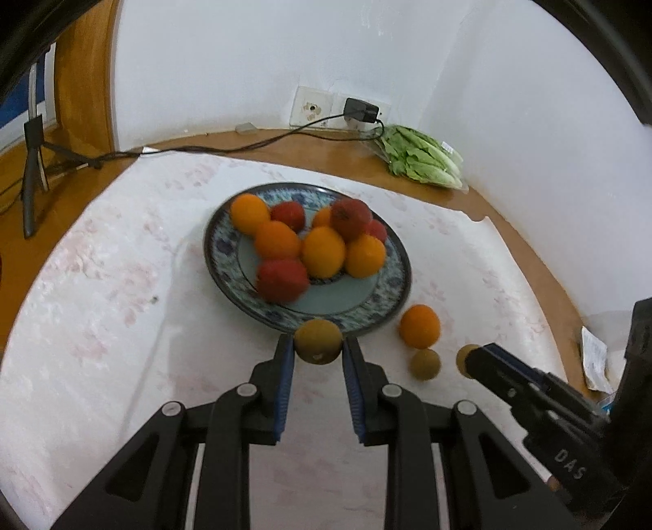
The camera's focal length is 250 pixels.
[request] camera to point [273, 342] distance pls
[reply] 159 mm
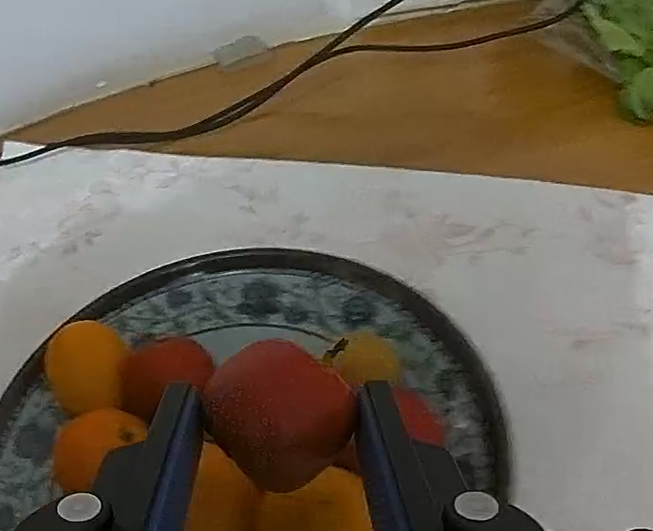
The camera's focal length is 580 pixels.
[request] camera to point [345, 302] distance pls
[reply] 212 mm
